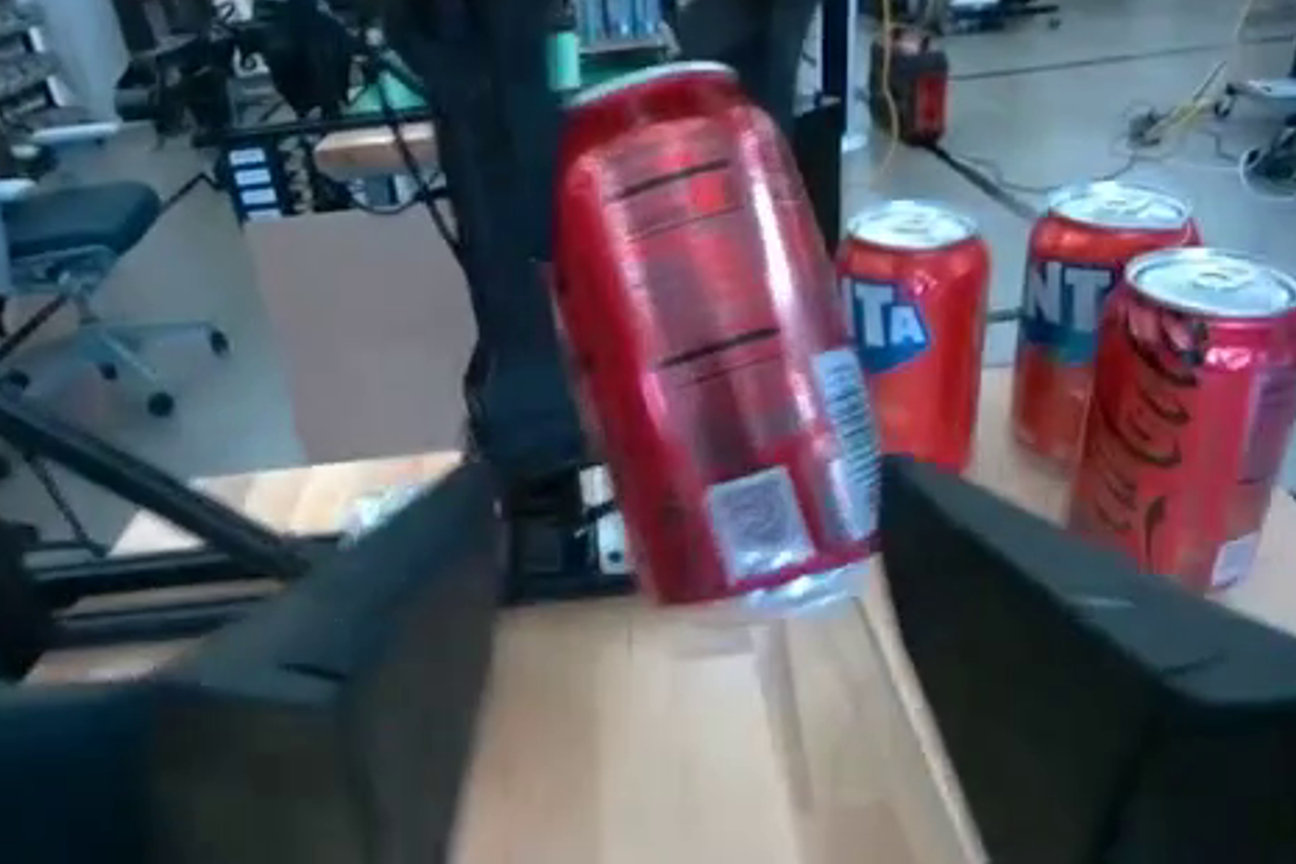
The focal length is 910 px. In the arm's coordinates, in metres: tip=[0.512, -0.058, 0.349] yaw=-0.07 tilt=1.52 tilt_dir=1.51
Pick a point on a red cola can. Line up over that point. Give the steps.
Red cola can: at (692, 263)
Spot straight below the gripper: below the image
Offset right in the image ≈ 0.009 m
Offset up in the image ≈ 0.098 m
Image right, in the arm's axes = (cos(yaw), sin(yaw)) = (cos(-0.07), sin(-0.07)) = (0.998, -0.070)
Image up, in the arm's axes = (-sin(yaw), cos(yaw)) = (0.070, 0.998)
Move = offset right × image right + offset up × image up = 0.009 × (0.998, -0.070) + 0.098 × (0.070, 0.998) = (0.016, 0.097) m
Target = tip + move = (0.512, -0.058) + (0.016, 0.097) = (0.528, 0.039) m
Length of the move = √(0.016² + 0.097²) = 0.098 m
Lined up before the move (within 0.02 m)? 0.098 ≥ 0.02, so no
